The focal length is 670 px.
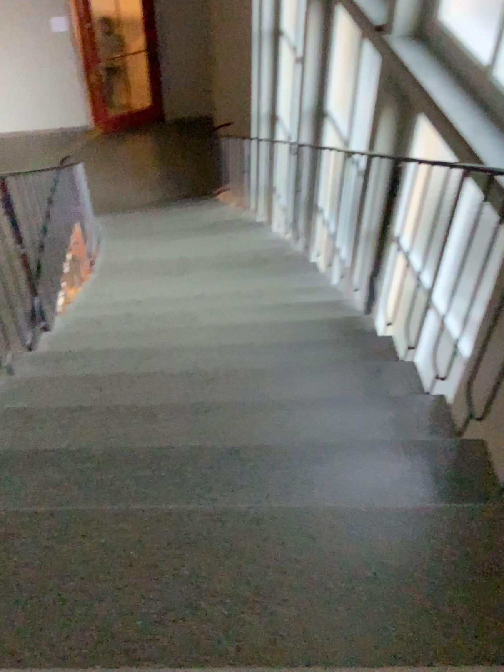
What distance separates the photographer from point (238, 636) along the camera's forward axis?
1374 millimetres

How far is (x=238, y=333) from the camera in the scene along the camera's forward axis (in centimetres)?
317

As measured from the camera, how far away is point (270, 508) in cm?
161

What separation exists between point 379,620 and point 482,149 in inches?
81.3

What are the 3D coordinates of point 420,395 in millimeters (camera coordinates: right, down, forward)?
(584, 209, 2329)

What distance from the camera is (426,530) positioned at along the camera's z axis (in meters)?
1.56

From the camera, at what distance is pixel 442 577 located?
1.47m

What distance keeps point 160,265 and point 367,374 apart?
2565mm

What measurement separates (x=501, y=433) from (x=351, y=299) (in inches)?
51.7

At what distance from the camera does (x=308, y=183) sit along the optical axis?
4585mm

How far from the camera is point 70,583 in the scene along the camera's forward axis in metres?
1.45

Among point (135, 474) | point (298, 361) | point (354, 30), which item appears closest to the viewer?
point (135, 474)

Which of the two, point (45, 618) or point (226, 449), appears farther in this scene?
point (226, 449)

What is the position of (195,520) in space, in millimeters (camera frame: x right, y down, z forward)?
(-133, 434, 1560)

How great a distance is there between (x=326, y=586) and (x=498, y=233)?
1743 mm

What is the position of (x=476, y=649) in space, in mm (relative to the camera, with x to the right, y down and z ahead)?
(457, 638, 1363)

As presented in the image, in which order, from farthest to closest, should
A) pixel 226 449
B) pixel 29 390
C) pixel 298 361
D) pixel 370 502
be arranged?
1. pixel 298 361
2. pixel 29 390
3. pixel 226 449
4. pixel 370 502

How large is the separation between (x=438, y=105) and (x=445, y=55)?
1.22 feet

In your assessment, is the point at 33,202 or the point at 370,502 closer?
the point at 370,502

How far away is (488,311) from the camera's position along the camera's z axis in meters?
2.44

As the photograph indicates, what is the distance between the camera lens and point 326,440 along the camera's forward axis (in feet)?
6.67

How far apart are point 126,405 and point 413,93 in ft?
6.97
